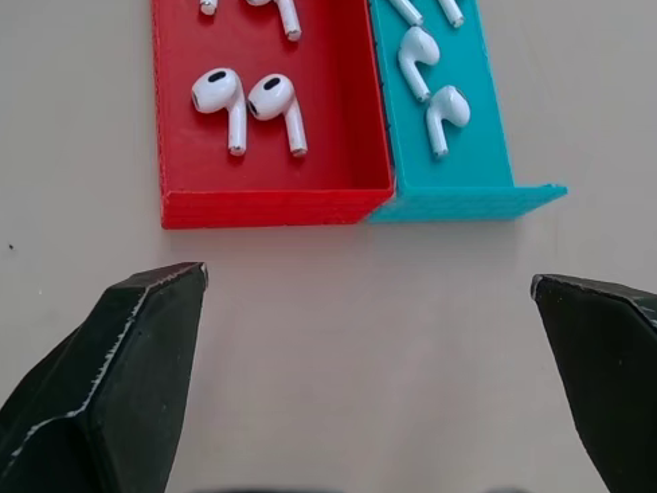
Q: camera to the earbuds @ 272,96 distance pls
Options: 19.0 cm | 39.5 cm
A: 19.0 cm
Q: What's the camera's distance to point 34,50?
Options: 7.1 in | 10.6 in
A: 7.1 in
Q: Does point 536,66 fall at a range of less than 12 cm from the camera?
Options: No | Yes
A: No
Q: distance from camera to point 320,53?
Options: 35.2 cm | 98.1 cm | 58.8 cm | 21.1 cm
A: 21.1 cm
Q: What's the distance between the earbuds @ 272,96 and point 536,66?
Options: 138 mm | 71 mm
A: 138 mm
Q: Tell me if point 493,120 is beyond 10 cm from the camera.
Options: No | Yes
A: Yes
